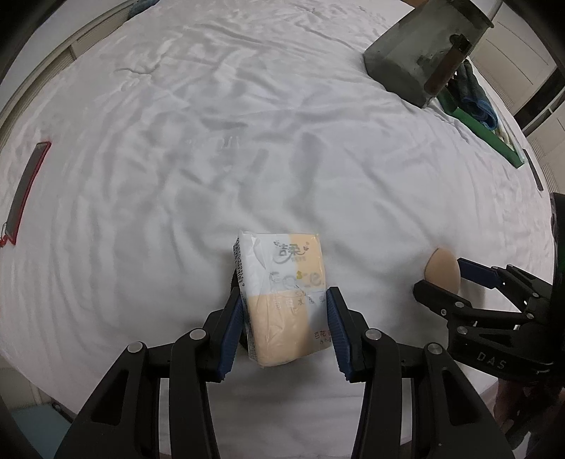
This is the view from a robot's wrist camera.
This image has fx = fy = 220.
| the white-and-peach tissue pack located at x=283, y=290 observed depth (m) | 0.108 |
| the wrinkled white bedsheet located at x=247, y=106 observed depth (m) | 0.183 |
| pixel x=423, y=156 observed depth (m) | 0.196 |
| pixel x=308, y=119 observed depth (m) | 0.186 |
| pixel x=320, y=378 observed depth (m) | 0.129 |
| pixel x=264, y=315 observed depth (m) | 0.101 |
